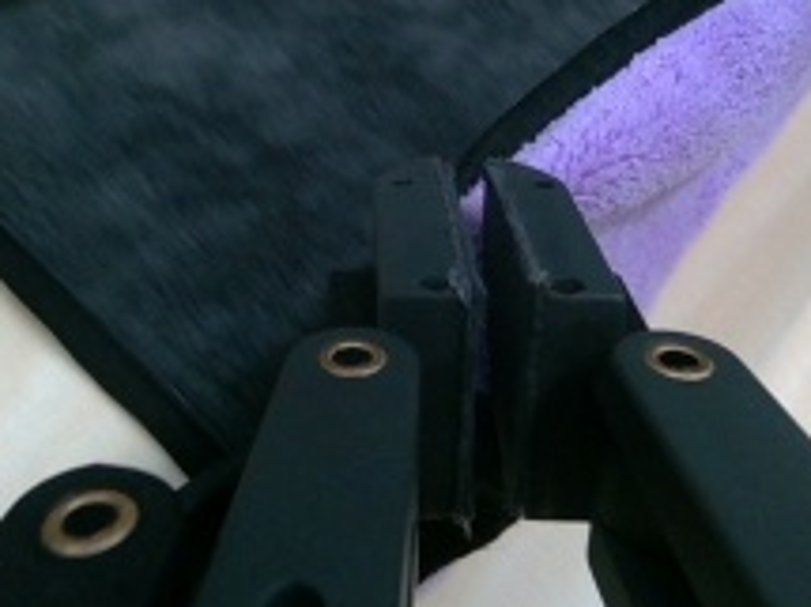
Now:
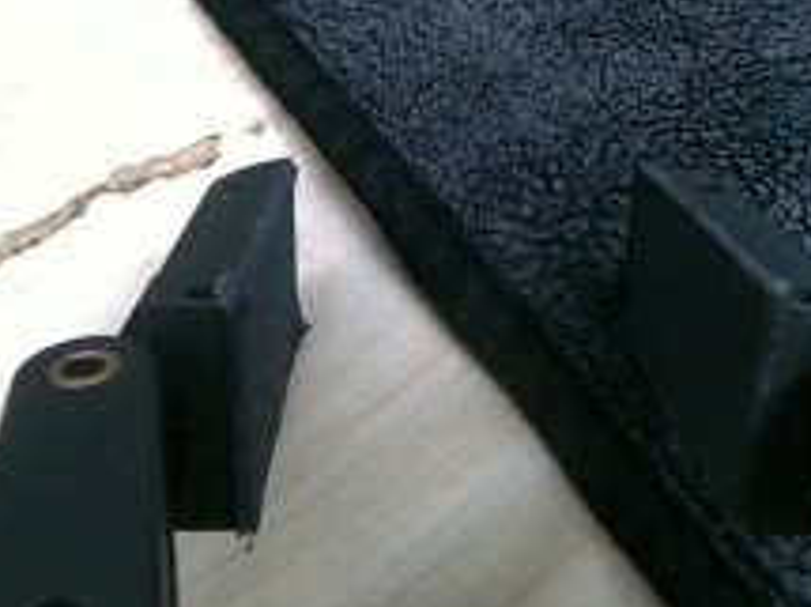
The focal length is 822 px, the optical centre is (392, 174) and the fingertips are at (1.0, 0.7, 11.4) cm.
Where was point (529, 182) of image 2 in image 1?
[155, 301]
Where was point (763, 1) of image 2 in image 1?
[303, 172]
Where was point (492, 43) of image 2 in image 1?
[129, 214]
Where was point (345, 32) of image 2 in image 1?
[29, 214]
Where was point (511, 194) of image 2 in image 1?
[143, 310]
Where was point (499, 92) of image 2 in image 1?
[134, 244]
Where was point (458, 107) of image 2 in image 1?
[107, 257]
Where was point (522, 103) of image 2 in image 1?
[149, 251]
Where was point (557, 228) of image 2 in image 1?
[174, 329]
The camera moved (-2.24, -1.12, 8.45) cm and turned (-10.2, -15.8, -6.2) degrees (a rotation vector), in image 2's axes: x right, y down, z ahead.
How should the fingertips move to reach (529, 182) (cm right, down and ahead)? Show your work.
In image 1: (155, 301)
Lens distortion: small
With the camera's turn undone = (155, 301) rotated by (10.2, 15.8, 6.2) degrees = (385, 138)
Disparity in x = 385 − 529 = -144 px
Pixels from centre = 385 − 392 = -7 px
Depth = (focal length × move right − pixels from centre × move ahead) / disparity = (822 × (-2.24) − (-7) × 8.45) / (-144) = (-1841.28 − (-59.15)) / (-144) = -1782.13 / (-144) = 12.4 cm
Right of the camera = (x − centre x) × depth / focal length = (529 − 392) × 12.4 / 822 = 2.1 cm
Down from the camera = (y − centre y) × depth / focal length = (182 − 174) × 12.4 / 822 = 0.1 cm
From the fingertips = (right, down, depth) − fingertips = (2.1, 0.1, 12.4) − (1.0, 0.7, 11.4) = (1.1, -0.6, 1.0) cm
Would the fingertips close on that exact spot? maybe
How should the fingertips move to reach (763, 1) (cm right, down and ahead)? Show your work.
In image 1: (303, 172)
Lens distortion: small
With the camera's turn undone = (303, 172) rotated by (10.2, 15.8, 6.2) degrees = (541, 25)
Disparity in x = 541 − 763 = -222 px
Pixels from centre = 541 − 392 = 149 px
Depth = (focal length × move right − pixels from centre × move ahead) / disparity = (822 × (-2.24) − 149 × 8.45) / (-222) = (-1841.28 − 1259.05) / (-222) = -3100.33 / (-222) = 14.0 cm
Right of the camera = (x − centre x) × depth / focal length = (763 − 392) × 14.0 / 822 = 6.3 cm
Down from the camera = (y − centre y) × depth / focal length = (1 − 174) × 14.0 / 822 = -2.9 cm
From the fingertips = (right, down, depth) − fingertips = (6.3, -2.9, 14.0) − (1.0, 0.7, 11.4) = (5.3, -3.6, 2.6) cm
Would the fingertips close on that exact spot? no
